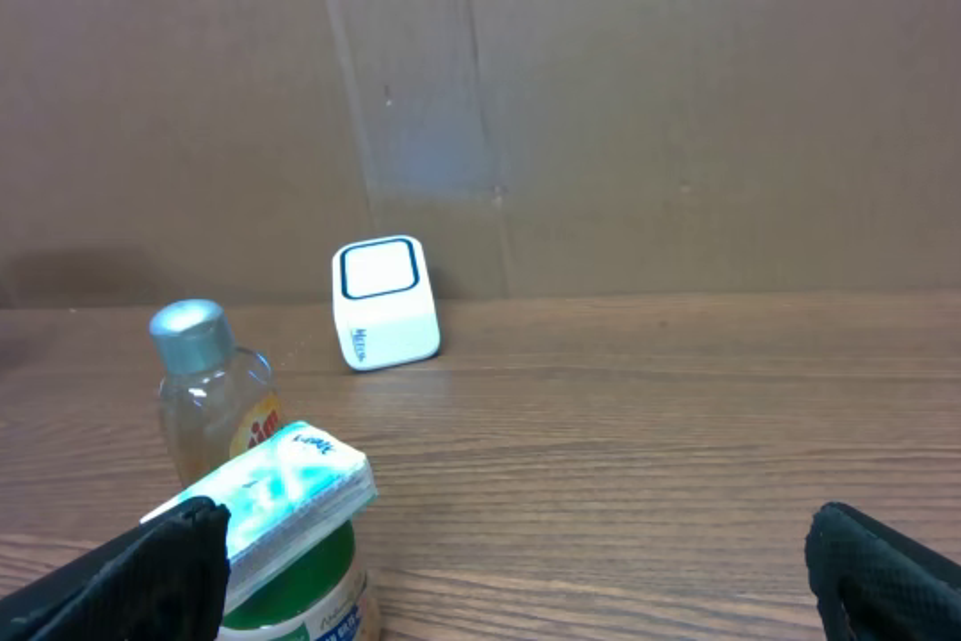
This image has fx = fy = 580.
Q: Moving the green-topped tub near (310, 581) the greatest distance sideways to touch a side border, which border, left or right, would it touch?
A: right
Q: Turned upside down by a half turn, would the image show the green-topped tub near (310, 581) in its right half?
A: yes
